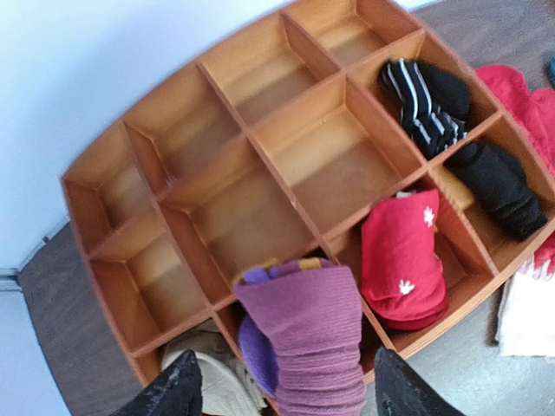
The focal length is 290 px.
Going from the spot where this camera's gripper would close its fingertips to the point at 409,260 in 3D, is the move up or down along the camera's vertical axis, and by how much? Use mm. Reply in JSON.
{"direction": "up", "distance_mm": 27}

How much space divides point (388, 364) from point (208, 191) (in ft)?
0.61

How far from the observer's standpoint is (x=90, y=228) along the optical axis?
0.22 m

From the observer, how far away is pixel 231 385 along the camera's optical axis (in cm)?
16.5

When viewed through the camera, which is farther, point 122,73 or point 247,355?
point 122,73

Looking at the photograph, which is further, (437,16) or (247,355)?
(437,16)

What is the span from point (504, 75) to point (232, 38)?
0.809 ft

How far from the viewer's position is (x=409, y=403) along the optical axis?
0.06 m

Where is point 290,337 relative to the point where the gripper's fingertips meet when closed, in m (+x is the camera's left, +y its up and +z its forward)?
(-0.002, -0.011, 0.051)

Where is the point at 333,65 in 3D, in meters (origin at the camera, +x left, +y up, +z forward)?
(-0.035, 0.110, 0.193)

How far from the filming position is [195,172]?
19.2 cm

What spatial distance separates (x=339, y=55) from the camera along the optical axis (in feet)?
0.77

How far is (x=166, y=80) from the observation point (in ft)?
0.69

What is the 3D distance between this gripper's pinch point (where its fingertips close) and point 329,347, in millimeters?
53

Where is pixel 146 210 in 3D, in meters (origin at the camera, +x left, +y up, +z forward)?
(0.101, 0.004, 0.195)

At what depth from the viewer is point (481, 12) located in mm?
224

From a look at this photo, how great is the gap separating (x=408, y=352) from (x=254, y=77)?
25.0 centimetres

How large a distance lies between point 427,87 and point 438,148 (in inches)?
2.11

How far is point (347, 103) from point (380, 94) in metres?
0.03

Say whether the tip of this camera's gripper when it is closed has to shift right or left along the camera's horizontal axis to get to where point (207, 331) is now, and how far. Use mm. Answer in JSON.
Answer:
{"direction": "left", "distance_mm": 60}

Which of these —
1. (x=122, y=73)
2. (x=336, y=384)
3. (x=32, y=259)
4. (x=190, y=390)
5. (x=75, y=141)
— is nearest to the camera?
(x=190, y=390)

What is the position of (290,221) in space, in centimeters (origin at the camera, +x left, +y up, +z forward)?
(-0.4, -0.4, 22.3)

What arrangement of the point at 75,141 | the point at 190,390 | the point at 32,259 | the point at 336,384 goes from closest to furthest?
1. the point at 190,390
2. the point at 336,384
3. the point at 75,141
4. the point at 32,259

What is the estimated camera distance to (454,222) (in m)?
0.17

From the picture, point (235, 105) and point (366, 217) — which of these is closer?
point (366, 217)

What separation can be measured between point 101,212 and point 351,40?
0.963 ft

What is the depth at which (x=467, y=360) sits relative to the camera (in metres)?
0.19
